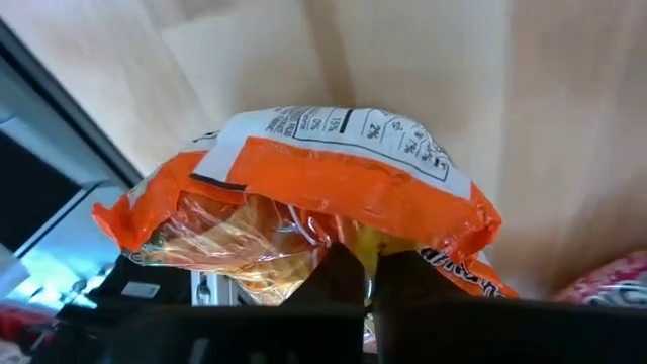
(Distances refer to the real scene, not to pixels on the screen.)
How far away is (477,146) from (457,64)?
25 mm

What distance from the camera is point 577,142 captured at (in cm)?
8.2

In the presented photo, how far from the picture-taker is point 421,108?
0.085 metres

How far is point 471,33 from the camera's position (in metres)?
0.070

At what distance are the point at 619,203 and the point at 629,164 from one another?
15 millimetres

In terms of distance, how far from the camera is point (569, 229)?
4.06 inches

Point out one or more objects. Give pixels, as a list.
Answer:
- orange packet (334, 187)

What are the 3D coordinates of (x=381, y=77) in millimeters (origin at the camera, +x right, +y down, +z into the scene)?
(13, -27, 82)

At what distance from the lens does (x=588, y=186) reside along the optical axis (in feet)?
0.297

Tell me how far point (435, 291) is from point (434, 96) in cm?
4.7

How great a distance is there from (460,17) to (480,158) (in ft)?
0.129

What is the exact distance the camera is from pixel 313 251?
93mm

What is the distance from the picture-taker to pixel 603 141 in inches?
3.17

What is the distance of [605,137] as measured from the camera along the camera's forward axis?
0.080 meters

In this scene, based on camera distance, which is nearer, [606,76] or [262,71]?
[606,76]

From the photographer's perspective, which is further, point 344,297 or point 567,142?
point 567,142

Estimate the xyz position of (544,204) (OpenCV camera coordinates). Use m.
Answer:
(0.066, 0.006, 0.098)
